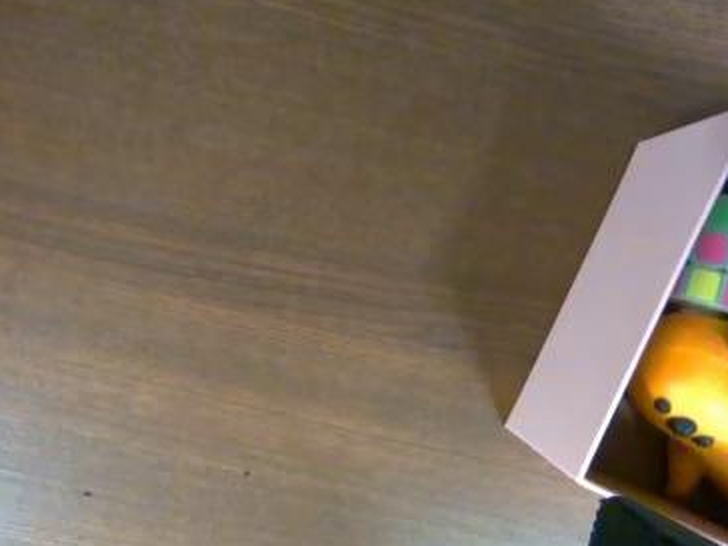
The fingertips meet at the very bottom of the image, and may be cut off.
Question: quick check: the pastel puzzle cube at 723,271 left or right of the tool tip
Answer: Right, that's it.

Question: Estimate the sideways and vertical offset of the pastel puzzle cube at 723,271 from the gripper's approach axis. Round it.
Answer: Move 9in right and 2in down.

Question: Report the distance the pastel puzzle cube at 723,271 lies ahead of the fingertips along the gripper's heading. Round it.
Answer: Estimated 9in.

